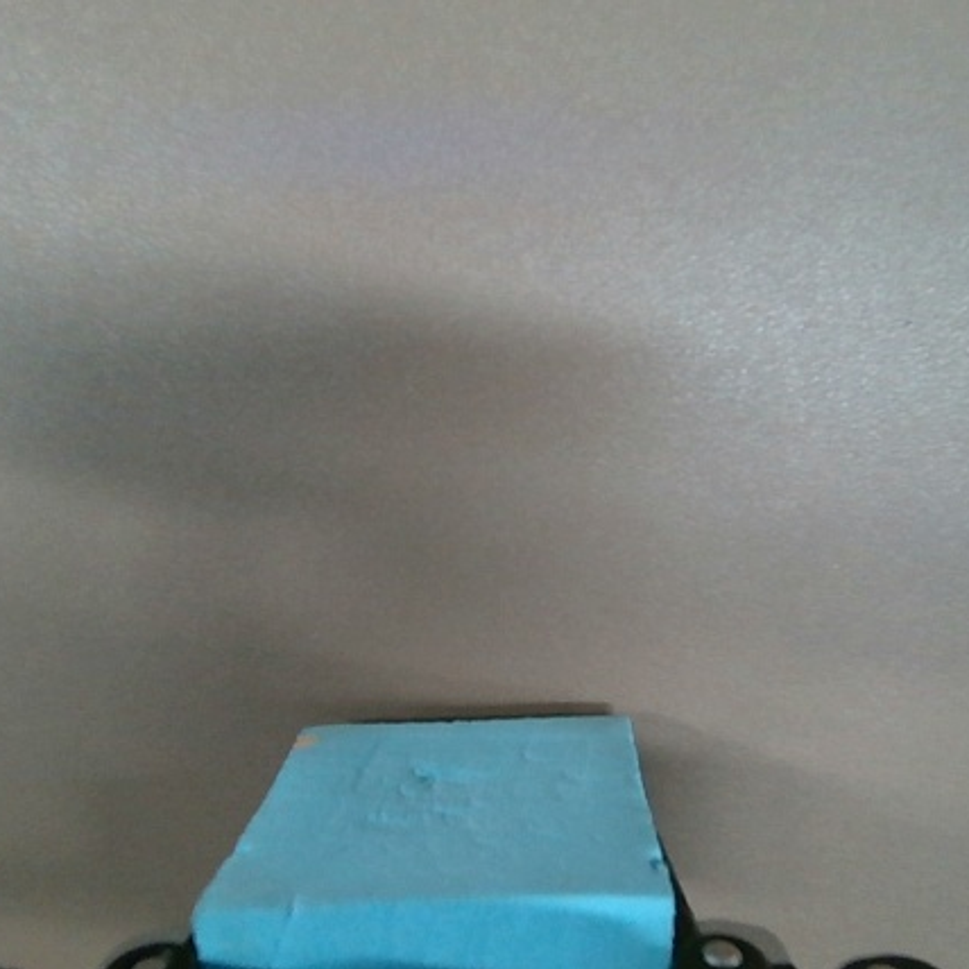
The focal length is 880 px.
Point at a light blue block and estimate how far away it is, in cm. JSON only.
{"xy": [440, 904], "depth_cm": 10.7}
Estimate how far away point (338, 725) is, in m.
0.17
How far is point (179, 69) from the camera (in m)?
0.15
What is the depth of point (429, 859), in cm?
11.6
